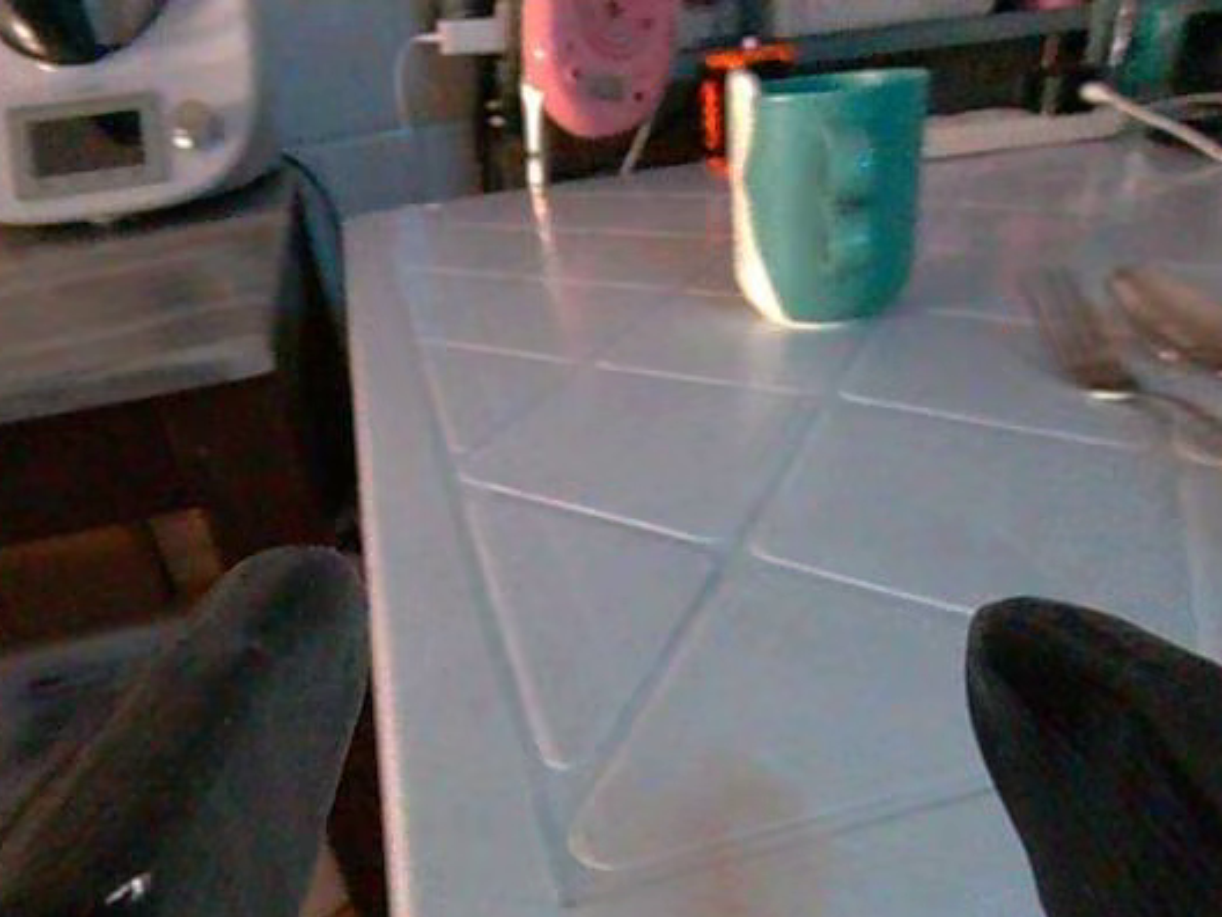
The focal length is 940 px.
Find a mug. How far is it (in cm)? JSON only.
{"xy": [822, 149], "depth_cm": 34.9}
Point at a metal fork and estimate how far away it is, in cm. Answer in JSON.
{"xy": [1070, 325], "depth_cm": 37.2}
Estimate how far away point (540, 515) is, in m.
0.282
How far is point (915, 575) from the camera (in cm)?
23.7
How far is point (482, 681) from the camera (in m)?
0.217
